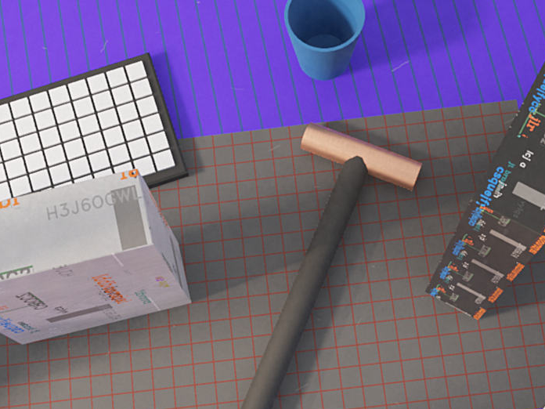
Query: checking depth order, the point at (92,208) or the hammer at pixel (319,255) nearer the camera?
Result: point at (92,208)
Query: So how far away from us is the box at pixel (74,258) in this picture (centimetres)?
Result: 68.6
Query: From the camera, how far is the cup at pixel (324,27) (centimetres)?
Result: 94.6
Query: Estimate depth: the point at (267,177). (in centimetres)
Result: 92.1
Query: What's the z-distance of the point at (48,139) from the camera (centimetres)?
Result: 92.4
